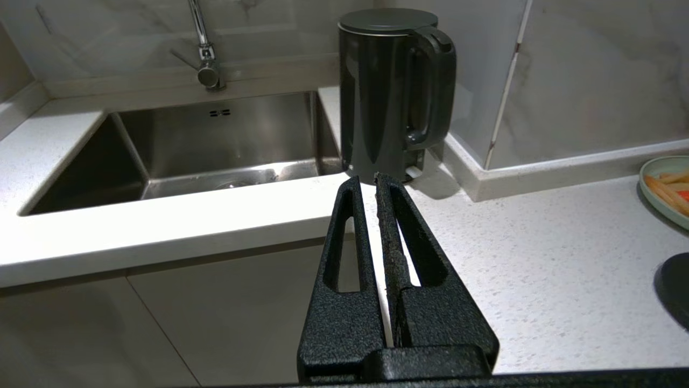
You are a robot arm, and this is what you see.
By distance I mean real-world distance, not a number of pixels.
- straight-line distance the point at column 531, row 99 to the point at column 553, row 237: 0.18 m.
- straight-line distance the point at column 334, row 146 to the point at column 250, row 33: 0.41 m.
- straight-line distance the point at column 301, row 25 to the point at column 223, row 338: 0.74 m.
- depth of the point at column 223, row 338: 0.64 m.
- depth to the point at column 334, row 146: 0.69 m.
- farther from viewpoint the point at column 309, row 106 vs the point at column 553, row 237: The point at column 309, row 106.
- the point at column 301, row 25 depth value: 0.86 m.
